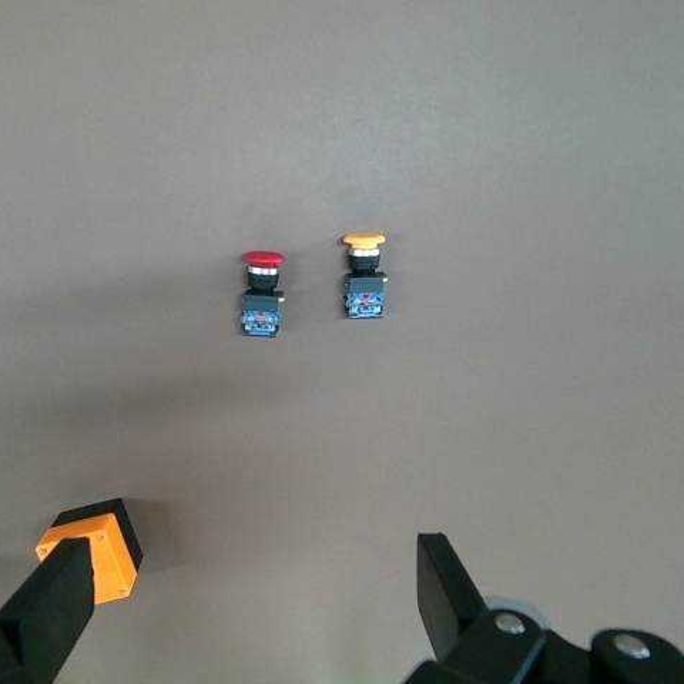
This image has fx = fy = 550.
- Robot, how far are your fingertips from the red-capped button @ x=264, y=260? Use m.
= 0.366
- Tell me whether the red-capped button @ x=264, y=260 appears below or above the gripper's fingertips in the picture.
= above
